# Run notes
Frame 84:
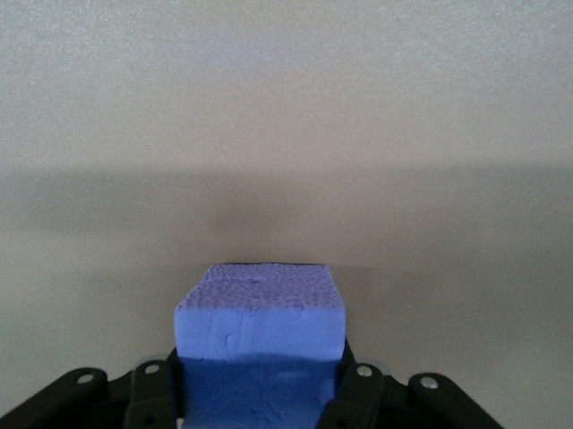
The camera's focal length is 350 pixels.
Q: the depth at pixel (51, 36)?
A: 5.6 inches.
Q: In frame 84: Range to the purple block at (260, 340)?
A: 4.6 inches.
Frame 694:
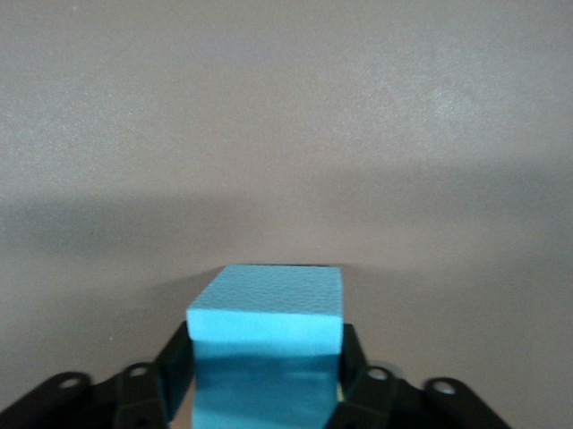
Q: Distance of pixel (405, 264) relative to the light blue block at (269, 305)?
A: 3.6 inches.
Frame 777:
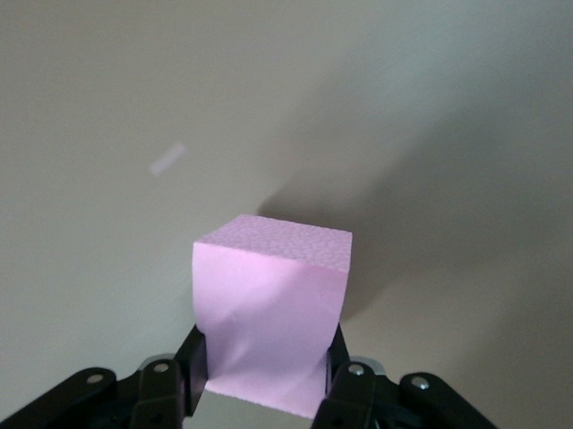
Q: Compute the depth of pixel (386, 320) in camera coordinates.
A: 8.1 inches.
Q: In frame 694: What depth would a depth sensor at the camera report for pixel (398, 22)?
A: 6.7 inches.
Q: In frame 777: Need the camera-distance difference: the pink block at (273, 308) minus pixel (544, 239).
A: -2.7 inches.
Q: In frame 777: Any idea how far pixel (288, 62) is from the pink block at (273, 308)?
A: 5.6 inches.
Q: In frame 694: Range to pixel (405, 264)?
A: 7.5 inches.
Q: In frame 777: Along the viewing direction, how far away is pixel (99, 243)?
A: 8.4 inches.
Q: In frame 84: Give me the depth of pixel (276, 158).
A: 6.2 inches.
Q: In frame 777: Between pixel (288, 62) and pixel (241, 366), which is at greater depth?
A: Pixel (288, 62).
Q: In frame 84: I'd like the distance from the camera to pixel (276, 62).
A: 5.7 inches.
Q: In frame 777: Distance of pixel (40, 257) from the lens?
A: 8.5 inches.
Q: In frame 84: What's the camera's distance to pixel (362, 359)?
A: 7.4 inches.
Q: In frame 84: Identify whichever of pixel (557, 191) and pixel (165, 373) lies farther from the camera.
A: Pixel (557, 191).
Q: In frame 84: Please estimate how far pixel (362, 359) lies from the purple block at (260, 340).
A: 3.7 inches.
